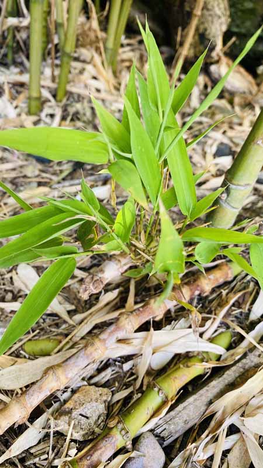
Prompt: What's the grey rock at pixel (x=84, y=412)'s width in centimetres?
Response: 5.3

